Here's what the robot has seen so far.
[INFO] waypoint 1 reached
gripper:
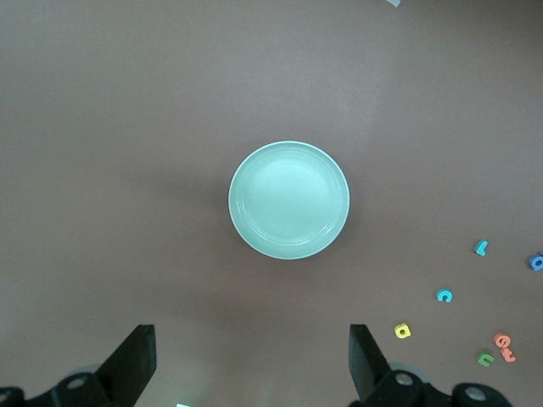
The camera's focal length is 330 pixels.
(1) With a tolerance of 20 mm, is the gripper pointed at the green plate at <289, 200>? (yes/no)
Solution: No
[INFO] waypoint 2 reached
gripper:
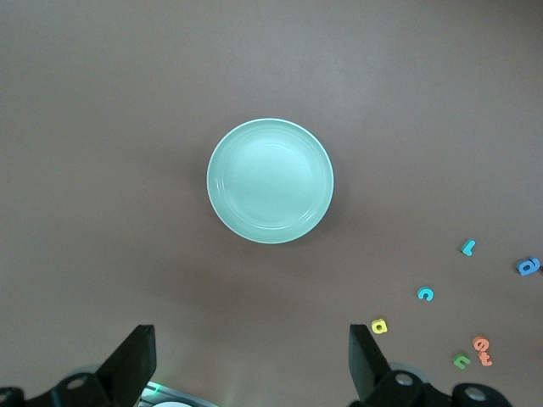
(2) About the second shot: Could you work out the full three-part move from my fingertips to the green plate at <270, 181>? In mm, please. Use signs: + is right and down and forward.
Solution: [+5, -71, +370]
